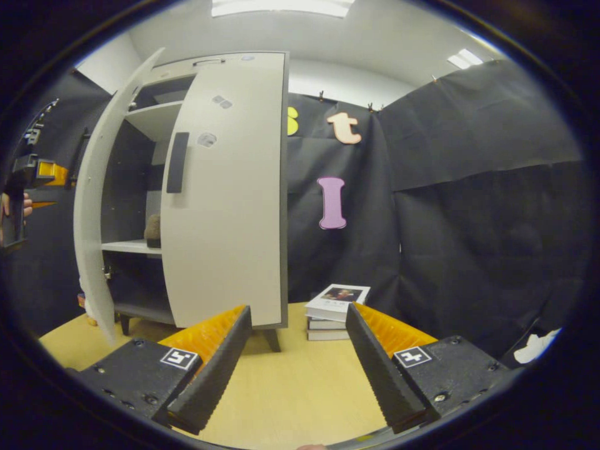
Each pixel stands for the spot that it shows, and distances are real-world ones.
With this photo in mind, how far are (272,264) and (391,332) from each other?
33.1 centimetres

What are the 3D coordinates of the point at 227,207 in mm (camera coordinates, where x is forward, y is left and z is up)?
(374, 142, 39)

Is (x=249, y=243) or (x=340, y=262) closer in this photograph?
(x=249, y=243)

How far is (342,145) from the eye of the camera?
3.360ft

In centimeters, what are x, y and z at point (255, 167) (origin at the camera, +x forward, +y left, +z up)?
(39.6, 9.2, 13.7)

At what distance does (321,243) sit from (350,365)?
2.257 feet

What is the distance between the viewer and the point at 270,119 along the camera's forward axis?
409mm

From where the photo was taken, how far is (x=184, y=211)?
341 mm

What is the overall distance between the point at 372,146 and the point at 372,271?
2.754ft

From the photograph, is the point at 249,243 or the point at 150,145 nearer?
the point at 249,243

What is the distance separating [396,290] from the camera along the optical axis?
1073 millimetres

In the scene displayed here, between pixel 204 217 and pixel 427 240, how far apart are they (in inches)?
40.19

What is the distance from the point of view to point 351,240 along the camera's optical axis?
1031 mm

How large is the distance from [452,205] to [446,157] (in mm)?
268

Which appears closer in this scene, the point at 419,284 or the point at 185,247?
the point at 185,247

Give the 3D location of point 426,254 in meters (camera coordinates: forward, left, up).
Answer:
(0.903, -0.680, -0.174)

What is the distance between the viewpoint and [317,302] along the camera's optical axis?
635 mm

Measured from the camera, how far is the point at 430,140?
777mm

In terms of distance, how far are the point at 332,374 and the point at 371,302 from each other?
0.828 meters

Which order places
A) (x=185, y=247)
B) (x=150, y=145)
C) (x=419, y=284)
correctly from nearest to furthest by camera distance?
(x=185, y=247)
(x=150, y=145)
(x=419, y=284)

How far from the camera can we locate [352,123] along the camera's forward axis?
104.3cm

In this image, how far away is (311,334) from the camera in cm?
52.1

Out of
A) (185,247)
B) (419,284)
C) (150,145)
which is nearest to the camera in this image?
(185,247)
